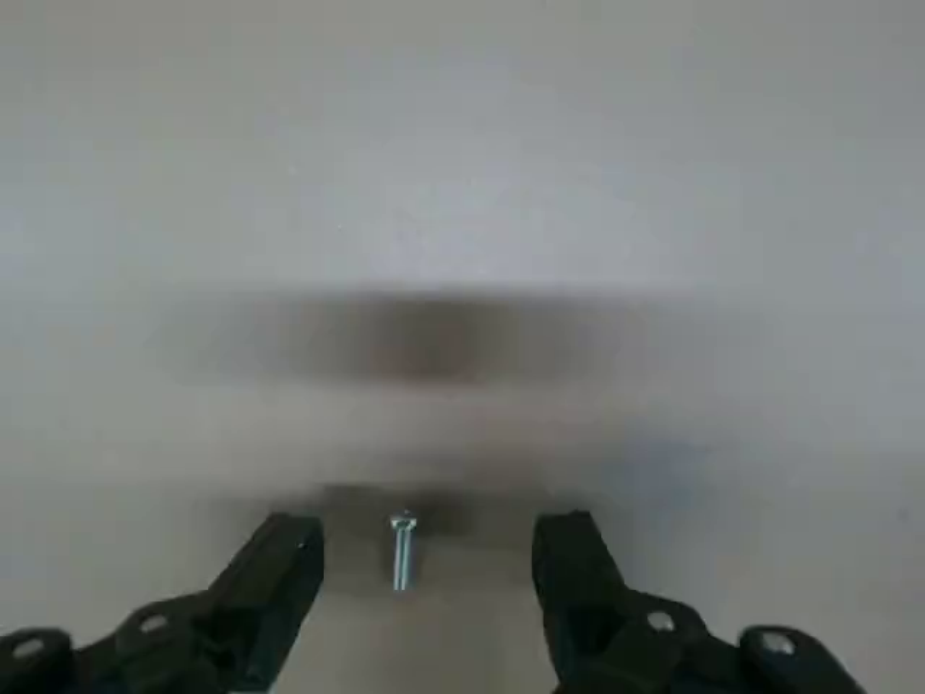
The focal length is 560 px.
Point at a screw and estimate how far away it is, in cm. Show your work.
Pixel: (402, 550)
Opposite edges: (403, 513), (403, 592)
Apparent span = 592 - 513 = 79 px
Real span: about 2.8 cm
Depth = focal length * real span / apparent span = 560 * 2.8 / 79 = 19.8 cm
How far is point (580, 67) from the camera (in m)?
0.178
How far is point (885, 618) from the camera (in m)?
0.196
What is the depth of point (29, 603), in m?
0.196
